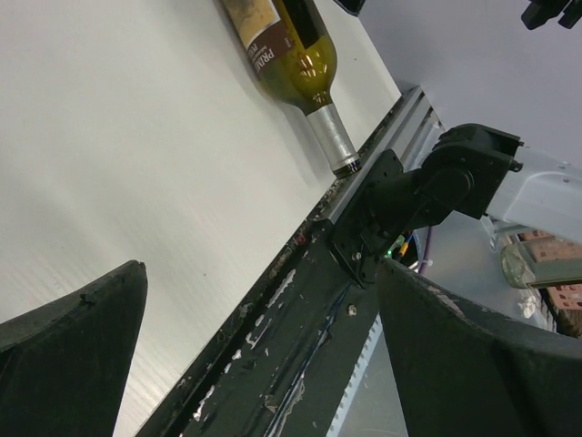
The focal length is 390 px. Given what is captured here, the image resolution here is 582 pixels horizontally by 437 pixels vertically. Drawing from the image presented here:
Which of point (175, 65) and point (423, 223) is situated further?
point (423, 223)

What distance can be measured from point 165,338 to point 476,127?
33.4cm

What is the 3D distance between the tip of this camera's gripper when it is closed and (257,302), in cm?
17.6

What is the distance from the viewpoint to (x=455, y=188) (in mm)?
361

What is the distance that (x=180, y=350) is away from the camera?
26.0 centimetres

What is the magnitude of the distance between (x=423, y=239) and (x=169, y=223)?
1.210 ft

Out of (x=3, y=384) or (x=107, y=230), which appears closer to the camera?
(x=3, y=384)

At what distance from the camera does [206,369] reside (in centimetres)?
27.1

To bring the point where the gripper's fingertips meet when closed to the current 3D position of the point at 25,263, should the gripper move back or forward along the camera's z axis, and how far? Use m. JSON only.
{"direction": "forward", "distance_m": 0.059}

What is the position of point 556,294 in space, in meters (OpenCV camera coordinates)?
(0.531, 0.152, 0.816)

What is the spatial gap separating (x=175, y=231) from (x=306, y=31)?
21.1 cm

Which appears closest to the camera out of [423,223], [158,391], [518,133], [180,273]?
[158,391]

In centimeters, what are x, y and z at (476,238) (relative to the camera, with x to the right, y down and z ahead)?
(30.4, 3.4, 66.8)

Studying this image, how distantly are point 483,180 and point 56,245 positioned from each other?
0.34 meters

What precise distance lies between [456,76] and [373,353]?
1.529 feet

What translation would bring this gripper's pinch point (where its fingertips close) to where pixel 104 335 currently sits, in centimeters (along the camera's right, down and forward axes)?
(-4.0, 1.3, -4.3)

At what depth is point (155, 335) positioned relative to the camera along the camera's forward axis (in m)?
0.25

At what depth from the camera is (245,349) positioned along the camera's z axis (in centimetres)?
29.7

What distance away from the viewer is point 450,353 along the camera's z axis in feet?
0.30

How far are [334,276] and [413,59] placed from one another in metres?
0.43

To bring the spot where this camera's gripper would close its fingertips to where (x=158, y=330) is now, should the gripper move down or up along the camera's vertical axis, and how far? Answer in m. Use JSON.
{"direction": "down", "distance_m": 0.054}

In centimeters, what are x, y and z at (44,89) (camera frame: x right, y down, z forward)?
(-15.6, -8.1, 23.7)

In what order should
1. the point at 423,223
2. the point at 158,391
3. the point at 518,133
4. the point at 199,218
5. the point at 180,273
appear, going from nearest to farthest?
the point at 158,391 → the point at 180,273 → the point at 199,218 → the point at 423,223 → the point at 518,133

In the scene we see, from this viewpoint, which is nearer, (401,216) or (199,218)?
(199,218)

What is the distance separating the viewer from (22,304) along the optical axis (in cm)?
20.2

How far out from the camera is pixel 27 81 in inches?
9.09

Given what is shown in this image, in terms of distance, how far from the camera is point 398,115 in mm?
592
